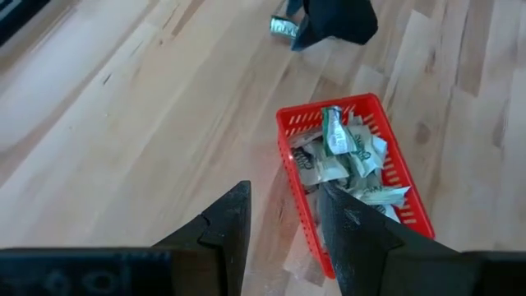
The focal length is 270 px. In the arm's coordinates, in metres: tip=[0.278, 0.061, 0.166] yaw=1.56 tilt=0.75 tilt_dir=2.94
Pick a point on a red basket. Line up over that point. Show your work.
Red basket: at (298, 118)
Going straight down, the gripper lands at: (246, 233)
Offset right in the image ≈ 0.044 m
Offset up in the image ≈ 0.105 m
Image right, in the arm's axes = (cos(yaw), sin(yaw)) = (cos(1.56), sin(1.56)) = (0.011, 1.000)
Image up, in the arm's axes = (-sin(yaw), cos(yaw)) = (-1.000, 0.011)
Move = offset right × image right + offset up × image up = 0.044 × (0.011, 1.000) + 0.105 × (-1.000, 0.011) = (-0.105, 0.045) m
New position = tip + move = (0.278, 0.061) + (-0.105, 0.045) = (0.173, 0.106) m
Distance to move = √((-0.105)² + 0.045²) = 0.114 m
Lined up before moving (within 0.02 m)? 0.114 ≥ 0.02, so no
